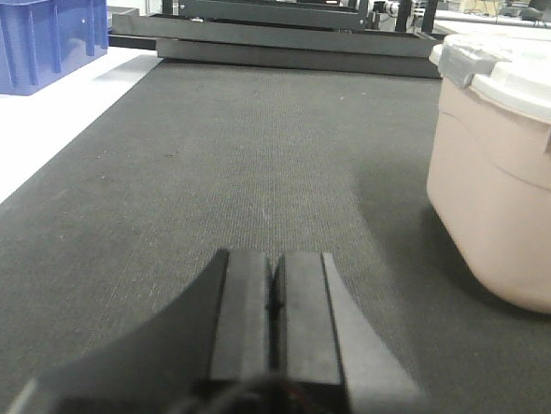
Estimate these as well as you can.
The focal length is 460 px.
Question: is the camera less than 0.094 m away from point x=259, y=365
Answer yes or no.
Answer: Yes.

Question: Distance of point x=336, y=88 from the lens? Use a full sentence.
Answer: Point x=336, y=88 appears at a camera distance of 0.868 m.

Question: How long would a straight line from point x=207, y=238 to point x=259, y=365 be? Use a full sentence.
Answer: Taking depth into account, point x=207, y=238 and point x=259, y=365 are 0.313 m apart.

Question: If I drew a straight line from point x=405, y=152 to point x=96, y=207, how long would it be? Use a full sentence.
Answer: The distance separating point x=405, y=152 and point x=96, y=207 is roughly 0.380 m.

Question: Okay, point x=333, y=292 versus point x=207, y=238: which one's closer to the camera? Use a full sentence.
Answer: Between point x=333, y=292 and point x=207, y=238, the one closer to the camera is point x=333, y=292.

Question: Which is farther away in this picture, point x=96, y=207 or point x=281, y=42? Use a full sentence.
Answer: Between point x=96, y=207 and point x=281, y=42, the object deeper in the scene is point x=281, y=42.

